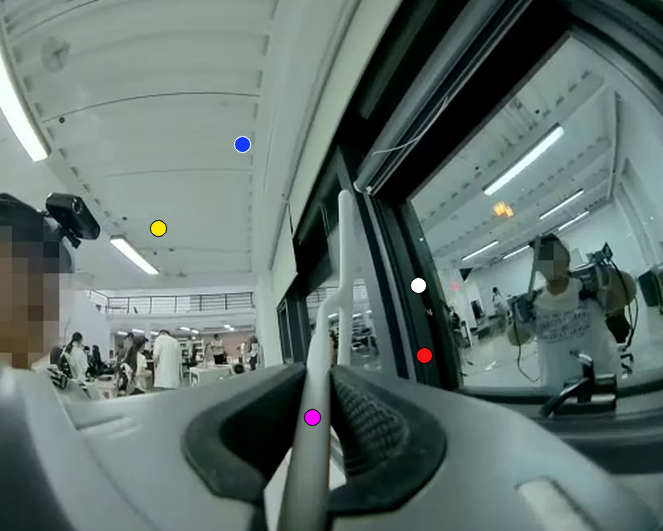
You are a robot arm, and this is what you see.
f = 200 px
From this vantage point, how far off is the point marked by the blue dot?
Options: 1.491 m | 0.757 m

1.491 m

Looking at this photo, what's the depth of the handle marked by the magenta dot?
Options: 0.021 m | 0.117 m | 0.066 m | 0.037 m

0.066 m

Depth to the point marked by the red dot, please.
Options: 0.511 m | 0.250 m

0.511 m

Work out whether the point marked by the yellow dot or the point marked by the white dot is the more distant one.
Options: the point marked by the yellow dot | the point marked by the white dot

the point marked by the yellow dot

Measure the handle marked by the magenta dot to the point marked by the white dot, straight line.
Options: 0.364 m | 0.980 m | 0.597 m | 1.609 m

0.597 m

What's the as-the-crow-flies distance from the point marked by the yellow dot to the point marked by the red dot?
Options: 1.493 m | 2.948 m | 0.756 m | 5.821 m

2.948 m

